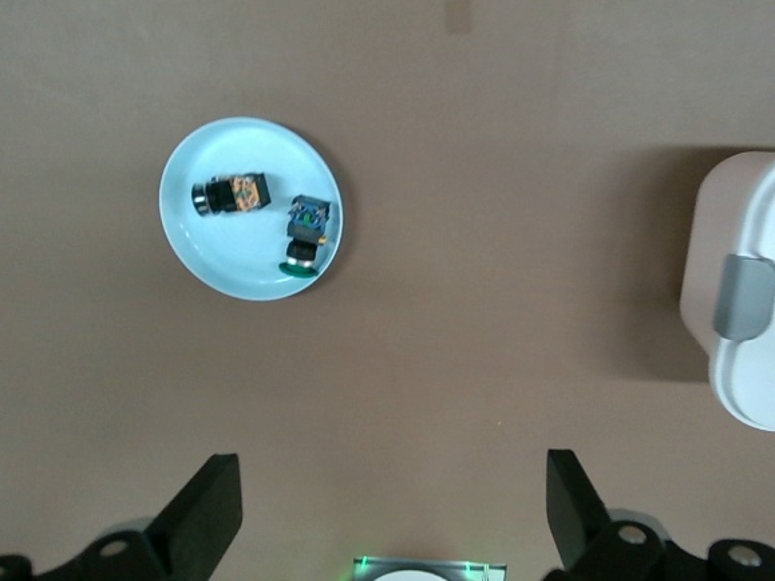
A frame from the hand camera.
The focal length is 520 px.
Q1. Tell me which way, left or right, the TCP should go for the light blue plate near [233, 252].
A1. left

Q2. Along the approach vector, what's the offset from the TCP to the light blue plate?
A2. 385 millimeters

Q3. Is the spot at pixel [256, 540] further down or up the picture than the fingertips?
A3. down

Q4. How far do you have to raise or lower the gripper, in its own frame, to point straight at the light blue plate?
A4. up: 43 millimeters

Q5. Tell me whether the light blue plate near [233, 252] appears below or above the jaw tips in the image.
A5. above

